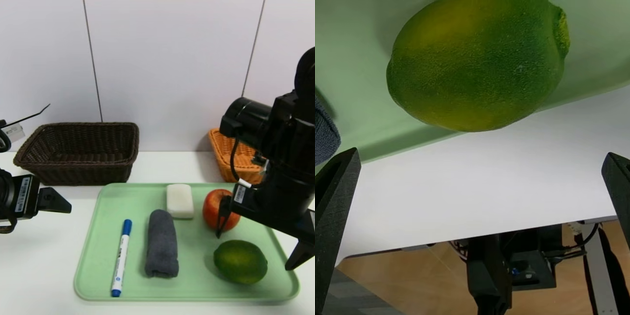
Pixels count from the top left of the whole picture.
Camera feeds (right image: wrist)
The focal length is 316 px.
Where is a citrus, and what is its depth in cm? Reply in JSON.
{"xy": [475, 63], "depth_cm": 12.3}
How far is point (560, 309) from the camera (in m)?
2.56
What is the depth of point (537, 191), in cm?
26.3
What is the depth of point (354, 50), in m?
0.19
